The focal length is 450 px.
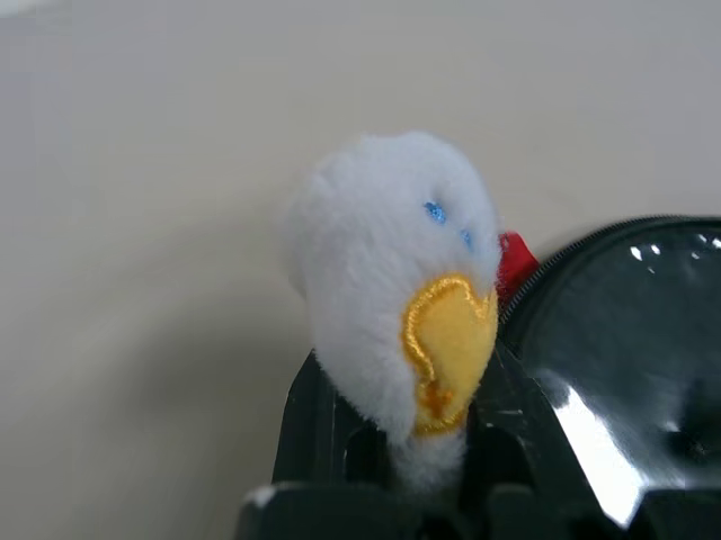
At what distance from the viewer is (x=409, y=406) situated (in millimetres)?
61

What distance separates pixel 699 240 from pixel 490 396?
13.3 cm

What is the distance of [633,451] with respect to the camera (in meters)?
0.117

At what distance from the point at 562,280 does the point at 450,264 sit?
0.093 meters

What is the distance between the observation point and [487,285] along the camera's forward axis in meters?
0.067

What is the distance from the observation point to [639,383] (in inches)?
4.94

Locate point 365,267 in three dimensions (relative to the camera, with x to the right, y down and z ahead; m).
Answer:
(0.001, -0.001, 0.061)

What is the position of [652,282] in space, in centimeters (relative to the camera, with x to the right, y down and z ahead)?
(9.4, 0.2, 14.2)

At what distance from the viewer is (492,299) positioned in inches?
2.67

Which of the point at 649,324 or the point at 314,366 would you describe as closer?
the point at 314,366

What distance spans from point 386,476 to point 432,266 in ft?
0.103

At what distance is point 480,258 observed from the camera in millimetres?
68

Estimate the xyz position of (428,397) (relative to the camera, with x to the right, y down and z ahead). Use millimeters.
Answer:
(9, 17, 61)

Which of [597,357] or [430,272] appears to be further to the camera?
[597,357]

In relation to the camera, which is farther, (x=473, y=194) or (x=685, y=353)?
(x=685, y=353)

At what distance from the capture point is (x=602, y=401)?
123 millimetres

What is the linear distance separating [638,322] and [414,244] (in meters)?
0.108

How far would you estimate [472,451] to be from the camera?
0.209ft

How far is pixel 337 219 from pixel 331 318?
0.014m

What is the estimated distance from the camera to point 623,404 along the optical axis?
0.403 ft

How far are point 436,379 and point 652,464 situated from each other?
3.70 inches
